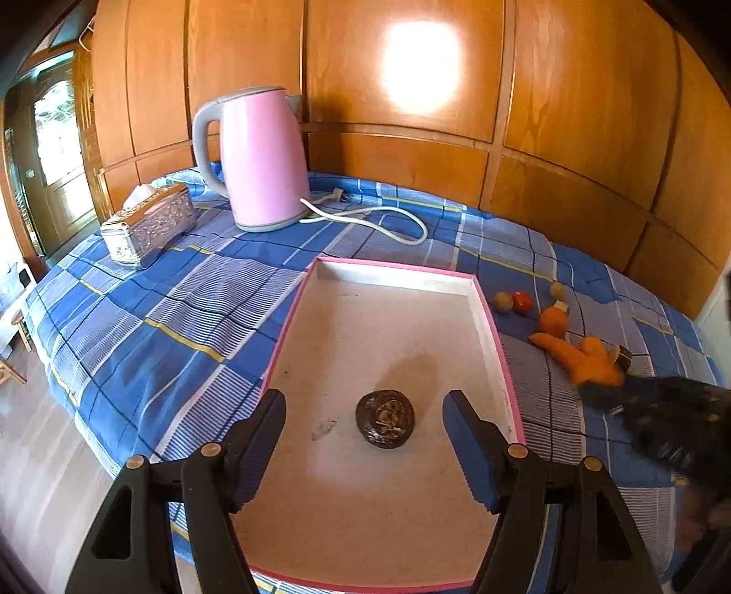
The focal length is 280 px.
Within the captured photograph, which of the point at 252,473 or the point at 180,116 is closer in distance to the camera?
the point at 252,473

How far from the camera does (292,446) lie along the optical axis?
7.28 inches

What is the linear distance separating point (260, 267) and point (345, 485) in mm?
287

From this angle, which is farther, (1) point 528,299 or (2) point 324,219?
(2) point 324,219

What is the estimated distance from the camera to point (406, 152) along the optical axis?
46.8cm

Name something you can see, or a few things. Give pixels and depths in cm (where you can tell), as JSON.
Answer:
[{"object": "pink kettle", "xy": [260, 160], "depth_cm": 35.6}, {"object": "white cord", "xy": [384, 230]}, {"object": "small red fruit", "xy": [522, 301], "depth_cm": 30.6}, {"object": "silver tissue box", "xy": [148, 224], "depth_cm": 35.3}, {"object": "pink-rimmed tray", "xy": [487, 321], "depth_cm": 25.8}, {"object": "carrot", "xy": [562, 354], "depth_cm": 25.0}]

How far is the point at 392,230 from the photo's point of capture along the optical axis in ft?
1.434

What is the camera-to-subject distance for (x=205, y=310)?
290 mm

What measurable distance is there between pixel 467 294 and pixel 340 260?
0.154m

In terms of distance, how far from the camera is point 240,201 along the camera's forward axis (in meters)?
0.400

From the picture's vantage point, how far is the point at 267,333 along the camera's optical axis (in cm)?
26.7

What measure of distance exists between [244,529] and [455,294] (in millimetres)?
312

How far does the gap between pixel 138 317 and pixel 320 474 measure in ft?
1.006

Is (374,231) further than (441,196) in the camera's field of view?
No

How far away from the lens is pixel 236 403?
0.691ft

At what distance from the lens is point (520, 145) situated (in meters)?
0.379

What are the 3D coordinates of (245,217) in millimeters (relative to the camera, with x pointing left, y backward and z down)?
(195, -417, -167)

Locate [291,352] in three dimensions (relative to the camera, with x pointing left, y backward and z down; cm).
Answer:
(6.3, -23.8, 3.0)
